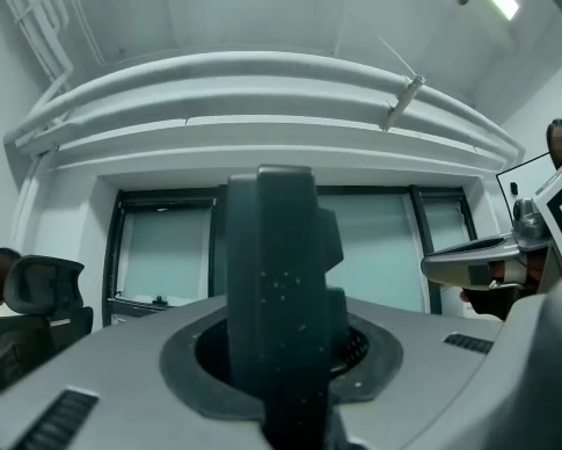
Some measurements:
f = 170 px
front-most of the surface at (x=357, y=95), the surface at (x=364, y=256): surface at (x=357, y=95)
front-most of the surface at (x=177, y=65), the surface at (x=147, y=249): surface at (x=177, y=65)
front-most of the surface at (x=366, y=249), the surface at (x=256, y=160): surface at (x=256, y=160)
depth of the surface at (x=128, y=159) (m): 0.91
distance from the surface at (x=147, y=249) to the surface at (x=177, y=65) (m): 1.19
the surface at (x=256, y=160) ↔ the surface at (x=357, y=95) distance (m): 0.69
